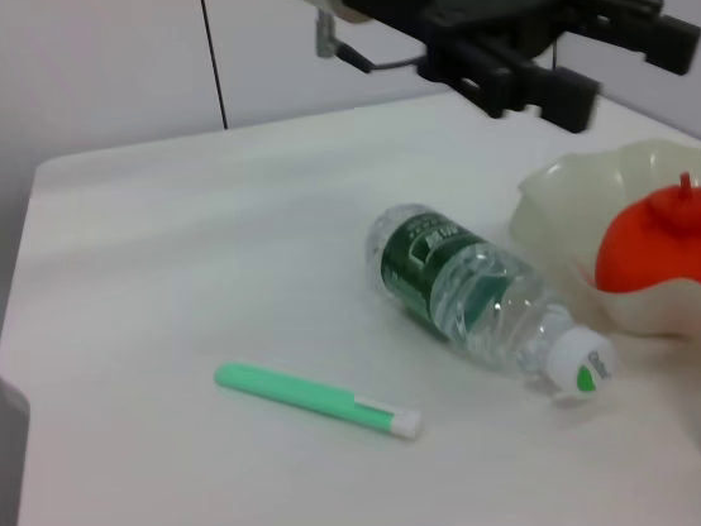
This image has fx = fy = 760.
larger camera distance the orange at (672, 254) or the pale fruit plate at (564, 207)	pale fruit plate
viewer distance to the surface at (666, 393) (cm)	39
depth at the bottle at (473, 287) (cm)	41
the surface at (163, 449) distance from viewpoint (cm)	39
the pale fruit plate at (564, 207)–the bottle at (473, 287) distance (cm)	14
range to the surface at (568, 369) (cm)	36
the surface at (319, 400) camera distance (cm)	40
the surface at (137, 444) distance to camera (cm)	40
